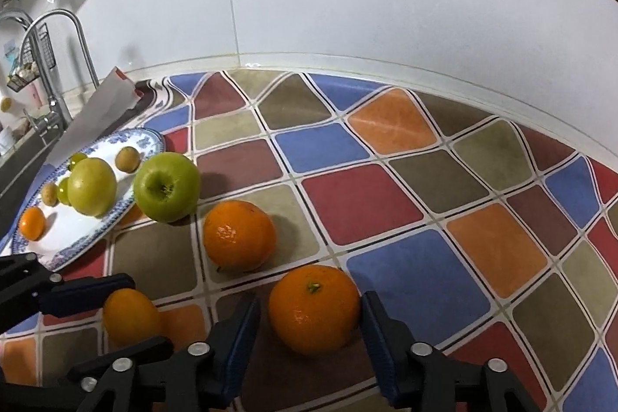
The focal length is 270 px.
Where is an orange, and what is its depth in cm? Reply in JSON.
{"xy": [314, 303], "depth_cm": 10.2}
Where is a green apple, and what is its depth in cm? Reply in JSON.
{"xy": [168, 182], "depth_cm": 15.5}
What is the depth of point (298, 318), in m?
0.101
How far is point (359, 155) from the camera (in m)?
0.224
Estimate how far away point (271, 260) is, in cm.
15.7
